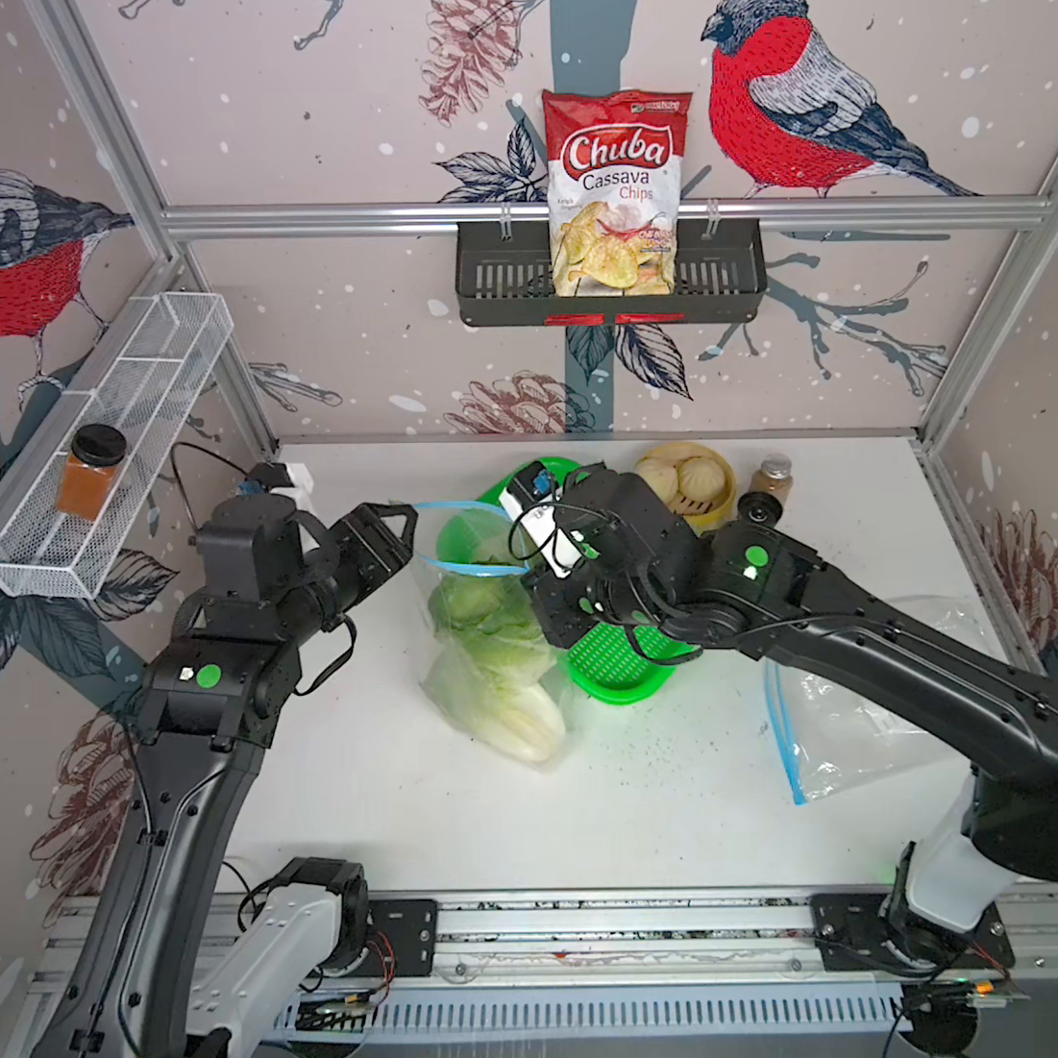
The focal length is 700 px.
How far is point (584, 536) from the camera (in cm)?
48.3
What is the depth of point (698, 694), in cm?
92.4
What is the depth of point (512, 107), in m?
0.883
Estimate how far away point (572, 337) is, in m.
1.153
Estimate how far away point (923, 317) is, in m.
1.122
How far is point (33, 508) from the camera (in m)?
0.688
